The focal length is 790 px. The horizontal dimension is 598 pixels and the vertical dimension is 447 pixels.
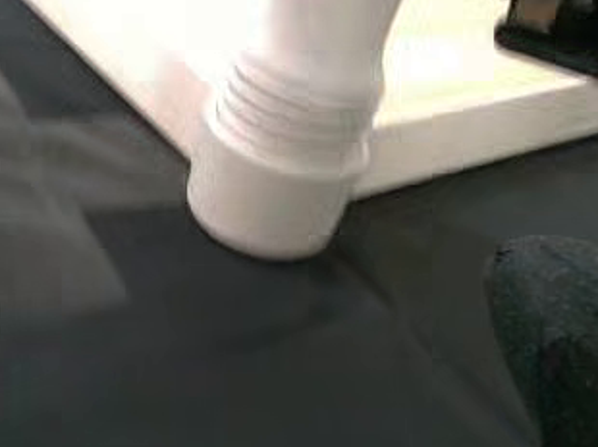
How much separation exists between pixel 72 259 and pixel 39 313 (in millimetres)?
26

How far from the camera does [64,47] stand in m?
0.34

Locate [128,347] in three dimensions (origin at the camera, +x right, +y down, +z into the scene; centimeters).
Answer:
(-4.6, 3.4, 20.9)

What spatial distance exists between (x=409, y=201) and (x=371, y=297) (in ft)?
0.23

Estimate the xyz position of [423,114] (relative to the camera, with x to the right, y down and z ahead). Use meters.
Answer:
(0.047, -0.042, 0.312)

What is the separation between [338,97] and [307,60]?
0.01 metres

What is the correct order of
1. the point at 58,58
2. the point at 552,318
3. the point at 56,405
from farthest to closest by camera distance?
1. the point at 58,58
2. the point at 56,405
3. the point at 552,318

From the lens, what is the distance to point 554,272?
9.2 centimetres

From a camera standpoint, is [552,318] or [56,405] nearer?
[552,318]

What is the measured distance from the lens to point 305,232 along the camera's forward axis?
258 mm

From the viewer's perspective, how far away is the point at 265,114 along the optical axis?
23.5 cm

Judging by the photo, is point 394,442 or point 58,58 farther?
point 58,58

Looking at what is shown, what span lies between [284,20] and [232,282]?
0.08m

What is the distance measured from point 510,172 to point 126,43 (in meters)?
0.18

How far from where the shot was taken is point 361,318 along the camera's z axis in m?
0.25

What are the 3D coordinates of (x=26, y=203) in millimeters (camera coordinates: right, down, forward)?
(-88, -6, 246)

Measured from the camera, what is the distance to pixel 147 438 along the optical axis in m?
0.19

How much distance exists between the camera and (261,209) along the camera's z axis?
25.0 centimetres

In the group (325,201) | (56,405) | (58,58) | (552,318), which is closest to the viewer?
(552,318)

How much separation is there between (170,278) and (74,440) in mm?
68

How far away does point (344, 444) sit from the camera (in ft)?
0.69

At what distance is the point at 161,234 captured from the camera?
0.839ft
